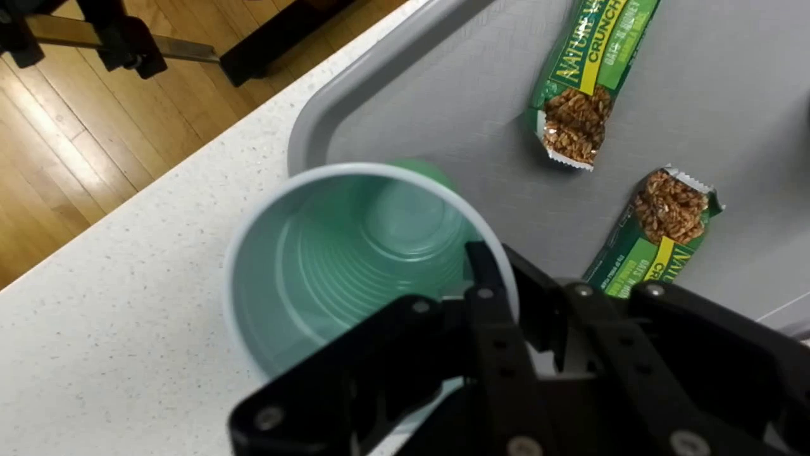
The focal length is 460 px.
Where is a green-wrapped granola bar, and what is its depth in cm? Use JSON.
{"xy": [659, 232], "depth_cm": 26.6}
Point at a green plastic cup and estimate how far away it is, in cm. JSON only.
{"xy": [352, 239], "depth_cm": 23.1}
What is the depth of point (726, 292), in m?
0.30
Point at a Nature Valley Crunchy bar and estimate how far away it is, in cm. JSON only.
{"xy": [589, 62], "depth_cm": 23.9}
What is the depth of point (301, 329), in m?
0.19
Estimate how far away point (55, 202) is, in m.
1.25
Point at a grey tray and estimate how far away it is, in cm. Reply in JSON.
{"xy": [426, 102], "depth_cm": 27.5}
